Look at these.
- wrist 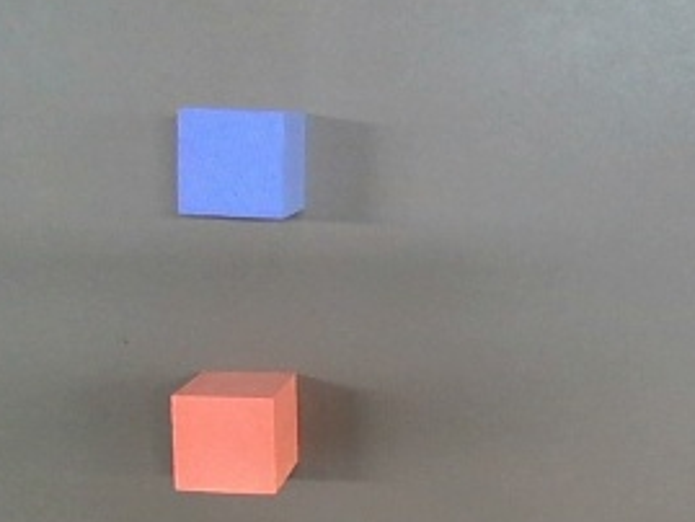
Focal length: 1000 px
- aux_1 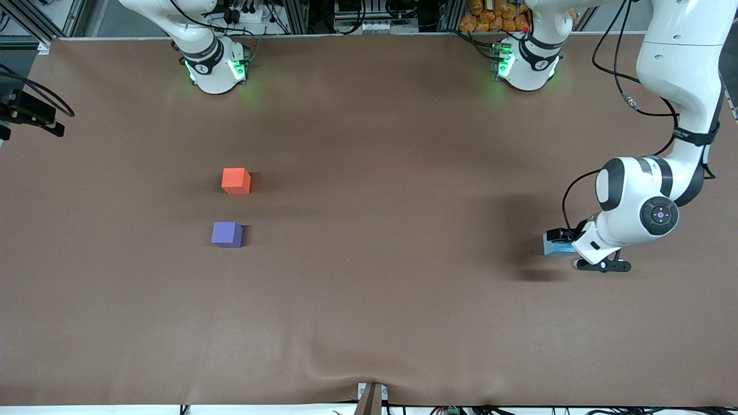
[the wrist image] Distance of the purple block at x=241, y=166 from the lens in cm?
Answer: 58.0 centimetres
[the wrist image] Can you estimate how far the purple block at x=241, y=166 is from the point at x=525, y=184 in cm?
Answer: 17.2 centimetres
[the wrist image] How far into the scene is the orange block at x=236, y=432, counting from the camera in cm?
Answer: 61.0 centimetres
